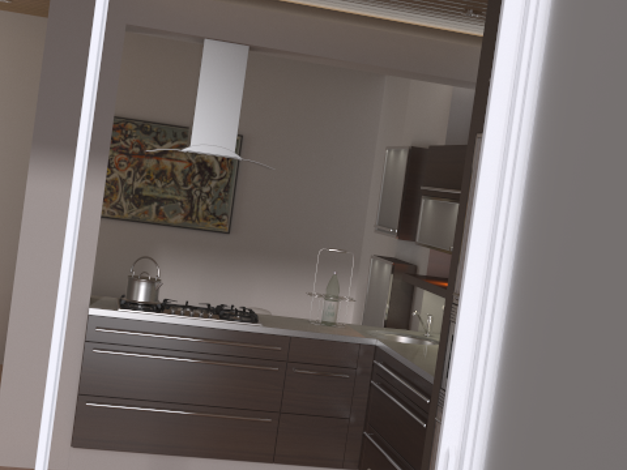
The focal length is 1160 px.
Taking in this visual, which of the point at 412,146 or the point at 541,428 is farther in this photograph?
the point at 412,146

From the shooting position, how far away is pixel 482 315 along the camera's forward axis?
313 centimetres

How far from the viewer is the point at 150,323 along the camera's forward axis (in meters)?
6.30

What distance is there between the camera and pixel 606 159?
3.12 metres

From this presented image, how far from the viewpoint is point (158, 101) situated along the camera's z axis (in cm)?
920

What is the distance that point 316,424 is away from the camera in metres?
6.50

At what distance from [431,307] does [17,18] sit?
4.06 metres

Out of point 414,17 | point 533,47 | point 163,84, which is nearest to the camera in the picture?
point 533,47

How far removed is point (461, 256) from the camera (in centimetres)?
513

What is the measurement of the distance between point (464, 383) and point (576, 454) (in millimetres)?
374

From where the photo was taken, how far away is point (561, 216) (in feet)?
10.2

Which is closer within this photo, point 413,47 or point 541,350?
point 541,350

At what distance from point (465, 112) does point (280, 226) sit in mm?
2700

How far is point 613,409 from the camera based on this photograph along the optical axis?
3175 mm

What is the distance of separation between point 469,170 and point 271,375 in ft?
6.28

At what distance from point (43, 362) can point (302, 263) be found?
3521mm

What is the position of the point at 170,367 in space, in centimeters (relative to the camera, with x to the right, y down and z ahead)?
(-77, 72, 633)

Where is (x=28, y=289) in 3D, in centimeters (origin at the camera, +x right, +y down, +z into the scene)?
(-151, 29, 625)

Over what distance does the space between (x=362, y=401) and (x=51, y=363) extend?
12.4 ft

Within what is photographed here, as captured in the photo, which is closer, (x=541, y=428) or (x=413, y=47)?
(x=541, y=428)

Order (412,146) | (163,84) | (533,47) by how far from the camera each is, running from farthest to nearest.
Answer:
(163,84) > (412,146) > (533,47)

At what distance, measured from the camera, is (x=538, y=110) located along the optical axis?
308cm

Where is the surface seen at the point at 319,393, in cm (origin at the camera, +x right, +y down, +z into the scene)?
(3, 89, 649)
